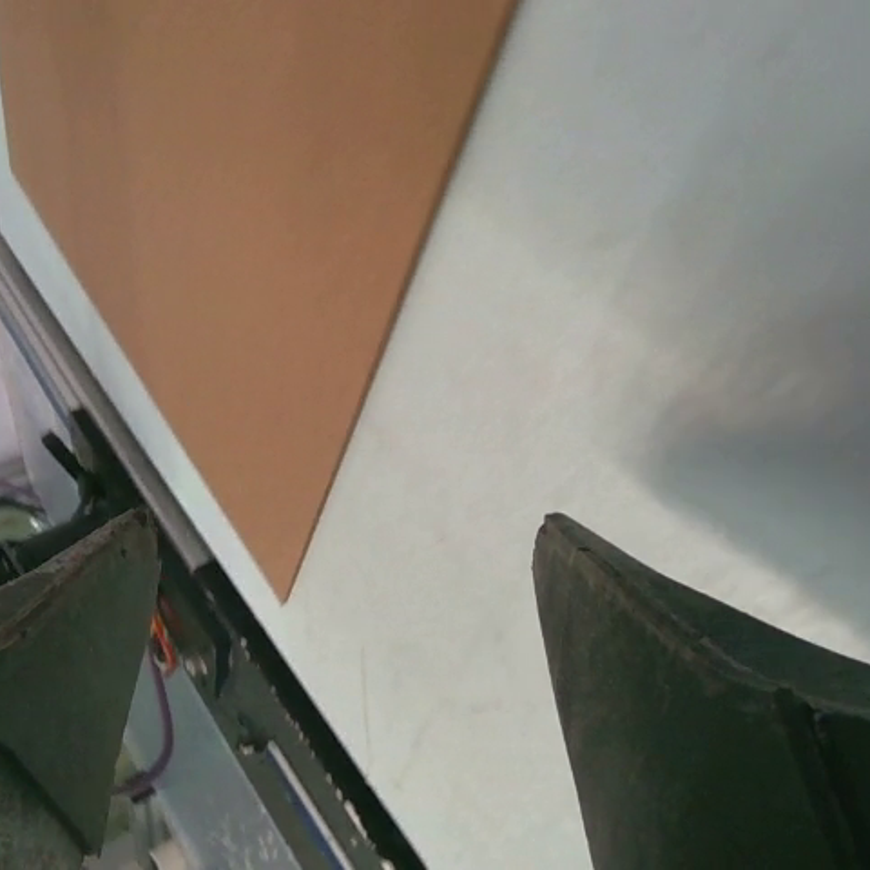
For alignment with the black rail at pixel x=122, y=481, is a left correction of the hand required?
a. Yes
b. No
a

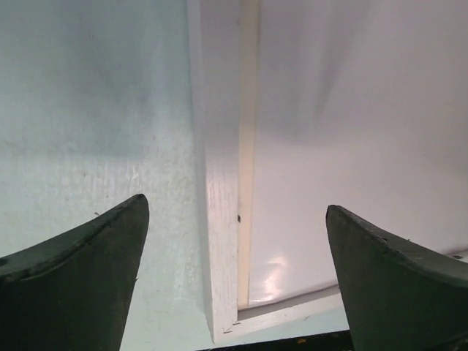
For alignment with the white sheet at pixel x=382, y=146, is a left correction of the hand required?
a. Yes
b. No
b

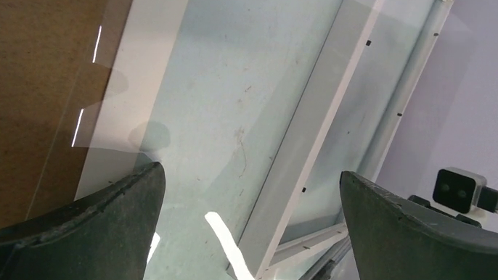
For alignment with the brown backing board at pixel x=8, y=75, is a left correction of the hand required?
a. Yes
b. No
a

